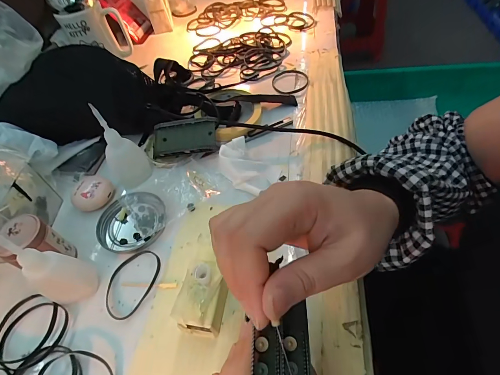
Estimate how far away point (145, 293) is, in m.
0.296
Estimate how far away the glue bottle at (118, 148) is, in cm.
34.4
